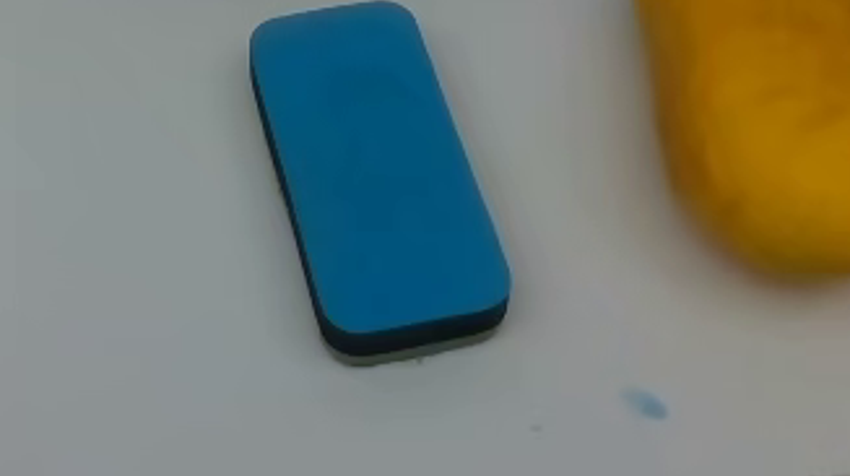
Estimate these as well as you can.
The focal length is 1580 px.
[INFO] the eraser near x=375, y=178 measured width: 0.050m
